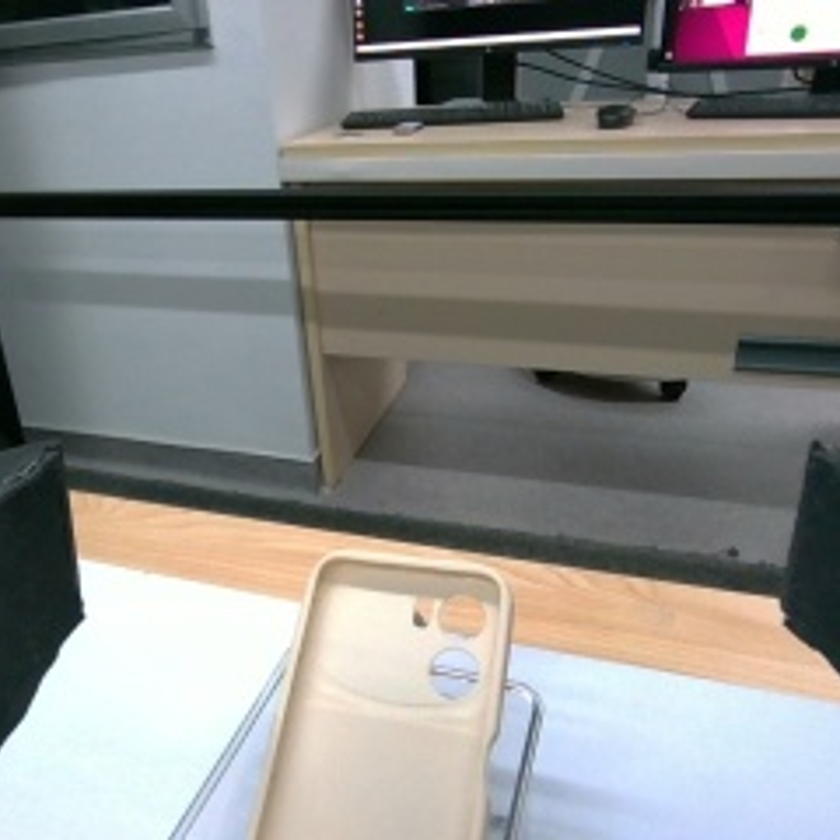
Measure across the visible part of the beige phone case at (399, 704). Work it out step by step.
True size ≈ 8.1 cm
Opposite edges: (284, 690), (499, 717)
Size in pixels = sqrt((499 - 284)^2 + (717 - 690)^2) = 217 px
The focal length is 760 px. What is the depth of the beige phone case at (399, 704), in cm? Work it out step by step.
Depth = focal length * true size / size in pixels = 760 * 8.1 / 217 = 28.4 cm
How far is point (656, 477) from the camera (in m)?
1.69
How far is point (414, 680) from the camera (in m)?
0.28
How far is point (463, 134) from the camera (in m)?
1.37
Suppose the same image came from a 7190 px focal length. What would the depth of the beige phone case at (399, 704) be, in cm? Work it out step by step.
Depth = focal length * true size / size in pixels = 7190 * 8.1 / 217 = 268.4 cm
